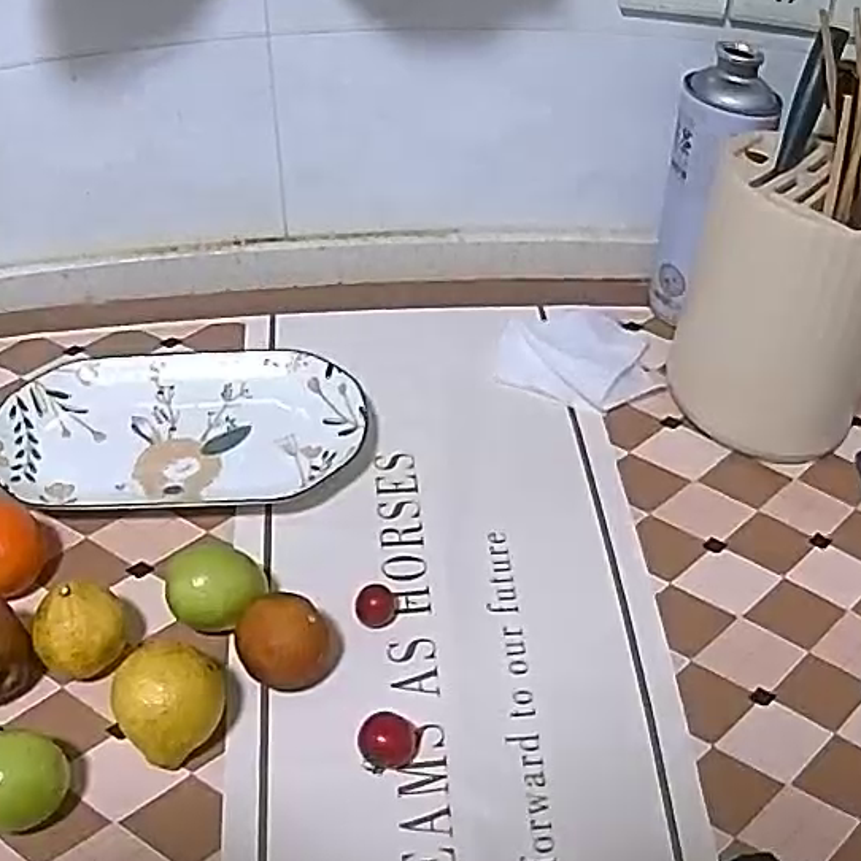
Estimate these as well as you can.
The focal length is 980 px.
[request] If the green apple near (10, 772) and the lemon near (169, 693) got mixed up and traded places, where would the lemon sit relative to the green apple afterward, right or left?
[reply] left
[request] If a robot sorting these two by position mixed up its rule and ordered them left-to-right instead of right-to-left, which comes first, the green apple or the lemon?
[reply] the green apple
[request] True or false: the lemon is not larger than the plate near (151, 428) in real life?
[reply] true
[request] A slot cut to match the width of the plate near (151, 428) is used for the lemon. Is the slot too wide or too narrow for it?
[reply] too wide
